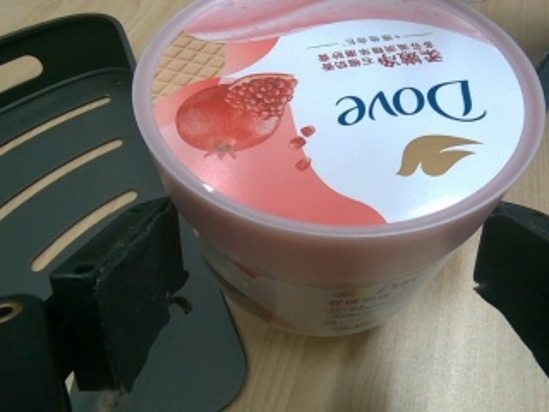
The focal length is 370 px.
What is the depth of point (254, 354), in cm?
14.6
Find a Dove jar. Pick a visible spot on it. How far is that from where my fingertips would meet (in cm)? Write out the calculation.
Where the fingertips would meet: pixel (326, 230), depth ≈ 11.4 cm
Dove jar: pixel (342, 115), depth ≈ 7.3 cm
Forward = object depth − fingertip depth = 7.3 − 11.4 = -4.1 cm
Right of the fingertips ≈ 0.0 cm
Down from the fingertips ≈ -2.5 cm
Total distance = √(forward² + right² + down²) = √((-4.1)² + 0.0² + (-2.5)²) = 4.8 cm
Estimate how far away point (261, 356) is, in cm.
14.6
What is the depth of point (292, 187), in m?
0.065
